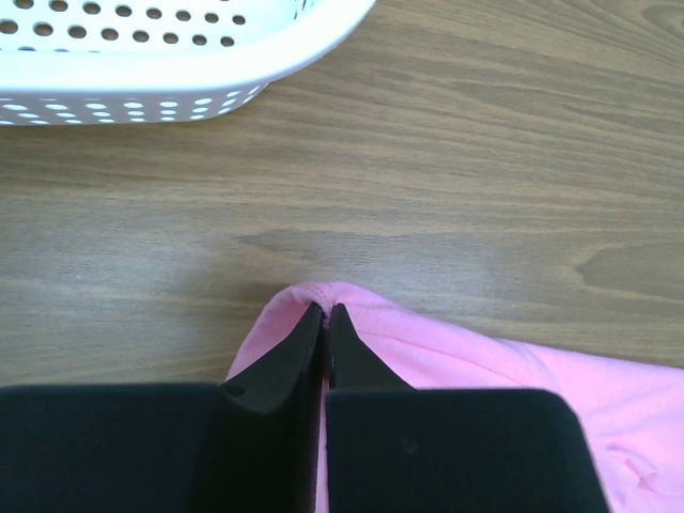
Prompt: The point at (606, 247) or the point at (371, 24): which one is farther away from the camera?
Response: the point at (606, 247)

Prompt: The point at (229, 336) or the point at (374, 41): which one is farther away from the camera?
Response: the point at (374, 41)

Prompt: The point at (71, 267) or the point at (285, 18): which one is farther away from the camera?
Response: the point at (285, 18)

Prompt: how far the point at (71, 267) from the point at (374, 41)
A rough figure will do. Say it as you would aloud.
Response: eighteen centimetres

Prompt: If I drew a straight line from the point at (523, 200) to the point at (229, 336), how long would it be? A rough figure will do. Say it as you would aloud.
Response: seventeen centimetres

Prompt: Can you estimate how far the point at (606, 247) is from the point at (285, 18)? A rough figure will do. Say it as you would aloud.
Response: twenty-two centimetres

